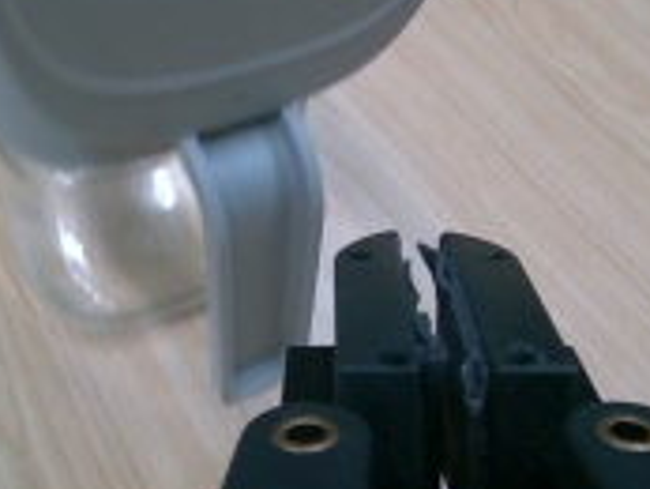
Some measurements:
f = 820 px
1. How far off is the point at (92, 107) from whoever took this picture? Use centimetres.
Estimated at 12.0 centimetres.
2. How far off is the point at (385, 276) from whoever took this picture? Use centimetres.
Estimated at 9.7 centimetres.
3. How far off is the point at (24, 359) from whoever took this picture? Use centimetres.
Estimated at 21.2 centimetres.
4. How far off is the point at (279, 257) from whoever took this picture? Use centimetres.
Estimated at 15.9 centimetres.
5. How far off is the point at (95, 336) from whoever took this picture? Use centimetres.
Estimated at 21.8 centimetres.
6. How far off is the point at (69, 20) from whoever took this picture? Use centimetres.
Estimated at 10.4 centimetres.
